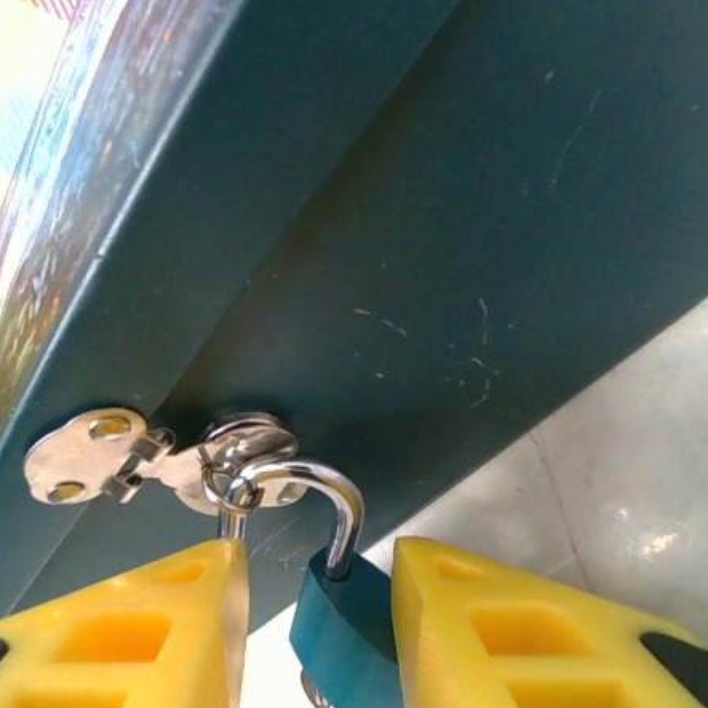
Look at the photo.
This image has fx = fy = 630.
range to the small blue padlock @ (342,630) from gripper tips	0.9 cm.
